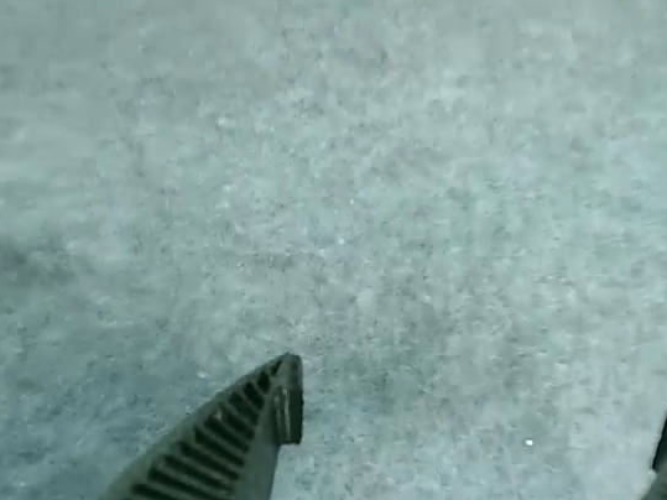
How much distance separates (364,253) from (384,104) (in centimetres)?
6.6

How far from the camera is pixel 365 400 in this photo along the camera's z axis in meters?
0.182

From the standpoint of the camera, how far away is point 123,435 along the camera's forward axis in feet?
0.591

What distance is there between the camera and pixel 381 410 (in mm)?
181

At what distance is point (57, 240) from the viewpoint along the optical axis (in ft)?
0.673

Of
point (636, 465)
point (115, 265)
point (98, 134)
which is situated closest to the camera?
point (636, 465)

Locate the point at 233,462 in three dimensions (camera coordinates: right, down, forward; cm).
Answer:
(-1.7, 3.5, 9.2)

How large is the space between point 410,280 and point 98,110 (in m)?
0.141

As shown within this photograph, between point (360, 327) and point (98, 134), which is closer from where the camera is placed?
point (360, 327)

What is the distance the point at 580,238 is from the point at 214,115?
5.82 inches

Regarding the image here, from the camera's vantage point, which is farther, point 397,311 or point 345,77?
point 345,77

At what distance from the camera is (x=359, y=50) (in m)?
0.238

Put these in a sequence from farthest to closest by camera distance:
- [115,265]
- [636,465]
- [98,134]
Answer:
[98,134] → [115,265] → [636,465]

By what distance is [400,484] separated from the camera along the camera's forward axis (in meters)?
0.173

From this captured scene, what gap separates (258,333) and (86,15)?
16.3 cm

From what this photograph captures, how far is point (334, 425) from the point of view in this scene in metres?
0.180

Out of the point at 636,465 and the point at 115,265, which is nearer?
the point at 636,465

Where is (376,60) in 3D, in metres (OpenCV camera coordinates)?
(0.018, -0.080, 0.236)

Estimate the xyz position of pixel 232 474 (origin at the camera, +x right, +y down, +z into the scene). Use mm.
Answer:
(-16, 36, 90)

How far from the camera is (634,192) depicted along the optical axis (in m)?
0.210

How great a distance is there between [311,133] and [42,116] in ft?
0.350

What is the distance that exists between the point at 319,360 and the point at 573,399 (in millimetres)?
84

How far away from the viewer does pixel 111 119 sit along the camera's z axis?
8.84 inches
